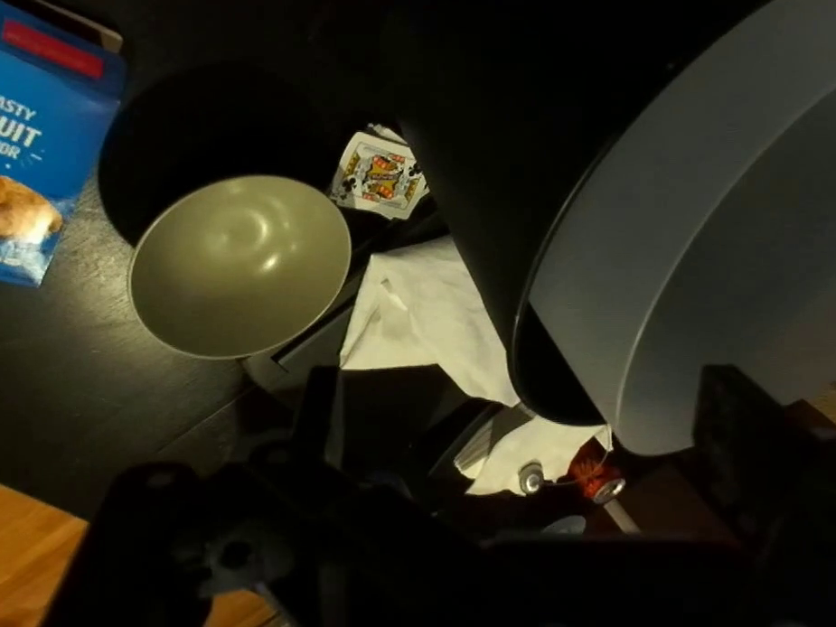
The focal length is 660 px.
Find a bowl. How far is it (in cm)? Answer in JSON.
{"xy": [239, 266], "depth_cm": 54.0}
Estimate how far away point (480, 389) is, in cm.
67.8
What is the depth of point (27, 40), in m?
0.358
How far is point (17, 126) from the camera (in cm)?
37.4
